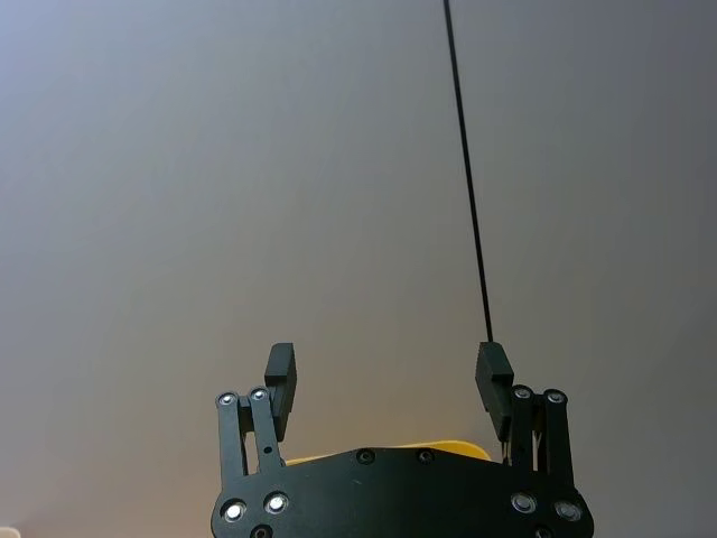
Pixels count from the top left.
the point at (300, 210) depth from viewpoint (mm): 348
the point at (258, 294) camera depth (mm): 365
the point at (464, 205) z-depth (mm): 337
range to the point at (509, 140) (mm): 325
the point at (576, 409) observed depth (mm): 362
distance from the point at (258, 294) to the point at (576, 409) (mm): 280
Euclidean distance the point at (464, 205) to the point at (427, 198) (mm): 29
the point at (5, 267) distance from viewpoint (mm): 376
